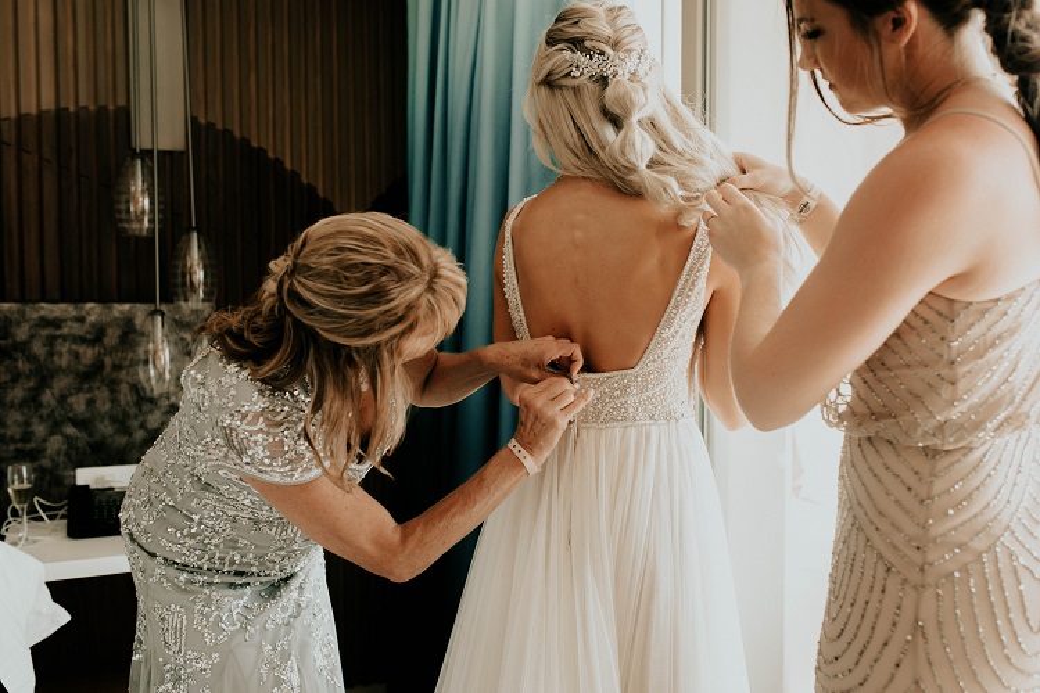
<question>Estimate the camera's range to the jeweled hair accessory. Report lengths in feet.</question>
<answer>7.3 ft.</answer>
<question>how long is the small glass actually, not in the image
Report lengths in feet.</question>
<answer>0.7 ft.</answer>
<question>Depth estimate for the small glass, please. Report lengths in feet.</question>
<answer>11.1 ft.</answer>
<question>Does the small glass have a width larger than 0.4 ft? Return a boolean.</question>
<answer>False</answer>
